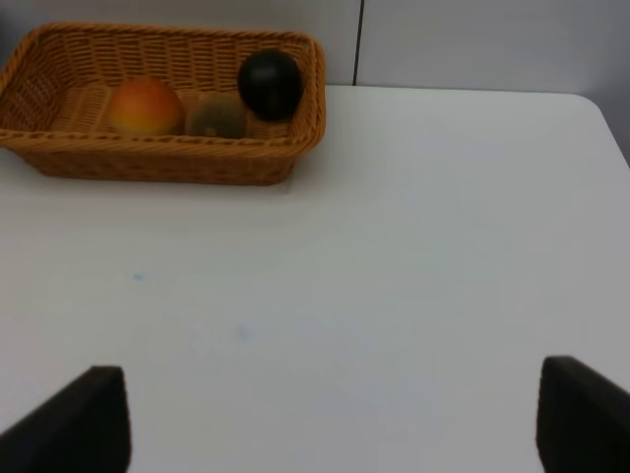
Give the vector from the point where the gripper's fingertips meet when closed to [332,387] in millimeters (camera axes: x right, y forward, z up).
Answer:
(8, 263, -64)

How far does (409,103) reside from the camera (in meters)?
0.598

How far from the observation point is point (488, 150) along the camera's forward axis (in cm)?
55.2

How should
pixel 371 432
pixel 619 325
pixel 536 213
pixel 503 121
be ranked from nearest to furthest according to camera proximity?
pixel 371 432, pixel 619 325, pixel 536 213, pixel 503 121

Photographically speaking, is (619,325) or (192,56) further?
(192,56)

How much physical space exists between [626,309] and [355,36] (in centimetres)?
33.7

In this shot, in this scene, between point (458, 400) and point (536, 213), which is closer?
point (458, 400)

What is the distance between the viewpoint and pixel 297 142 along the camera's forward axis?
449 millimetres

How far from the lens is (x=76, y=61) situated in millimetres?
571

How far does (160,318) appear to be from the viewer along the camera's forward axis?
416 millimetres

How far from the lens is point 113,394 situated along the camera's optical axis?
0.381 ft

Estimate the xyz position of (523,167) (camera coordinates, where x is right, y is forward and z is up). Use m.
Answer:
(0.189, 0.536, 0.066)

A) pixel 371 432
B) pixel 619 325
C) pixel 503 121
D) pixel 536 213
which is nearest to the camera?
pixel 371 432

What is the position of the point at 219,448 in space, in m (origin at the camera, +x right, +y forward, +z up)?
(-0.056, 0.354, -0.123)

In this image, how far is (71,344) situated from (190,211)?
0.465ft

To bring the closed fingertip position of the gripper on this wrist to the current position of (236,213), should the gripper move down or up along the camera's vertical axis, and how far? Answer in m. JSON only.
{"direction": "up", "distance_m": 0.053}

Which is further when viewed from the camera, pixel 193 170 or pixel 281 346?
pixel 193 170

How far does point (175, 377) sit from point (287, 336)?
0.078 meters

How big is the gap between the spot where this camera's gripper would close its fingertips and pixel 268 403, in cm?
26.6

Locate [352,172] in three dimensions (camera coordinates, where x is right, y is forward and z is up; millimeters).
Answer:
(35, 526, 60)

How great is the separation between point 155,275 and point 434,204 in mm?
235

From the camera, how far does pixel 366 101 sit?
0.600 meters

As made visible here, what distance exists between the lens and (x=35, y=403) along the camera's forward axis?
0.326ft

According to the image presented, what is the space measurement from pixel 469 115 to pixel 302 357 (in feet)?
1.047

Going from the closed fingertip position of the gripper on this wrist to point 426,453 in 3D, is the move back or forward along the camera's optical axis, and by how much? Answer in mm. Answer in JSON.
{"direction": "forward", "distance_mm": 236}

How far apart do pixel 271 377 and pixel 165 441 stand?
74 millimetres

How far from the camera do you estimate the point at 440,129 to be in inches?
22.47
